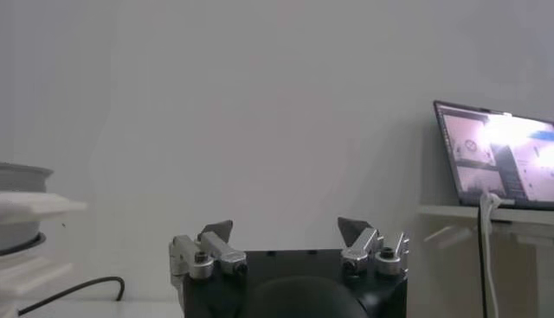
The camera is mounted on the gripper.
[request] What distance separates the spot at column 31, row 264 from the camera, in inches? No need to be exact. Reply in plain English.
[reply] The distance from the camera to the spot at column 31, row 264 is 10in.
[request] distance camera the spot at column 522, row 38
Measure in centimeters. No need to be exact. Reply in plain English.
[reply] The camera is separated from the spot at column 522, row 38 by 81cm.
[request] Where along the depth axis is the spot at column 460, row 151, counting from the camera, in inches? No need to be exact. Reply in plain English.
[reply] Along the camera's viewing axis, the spot at column 460, row 151 is 27in out.
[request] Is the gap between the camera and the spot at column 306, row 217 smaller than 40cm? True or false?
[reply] false
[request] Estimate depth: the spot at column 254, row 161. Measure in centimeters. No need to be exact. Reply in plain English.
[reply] The z-distance from the camera to the spot at column 254, row 161 is 63cm.
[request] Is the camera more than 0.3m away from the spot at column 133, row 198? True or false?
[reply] true
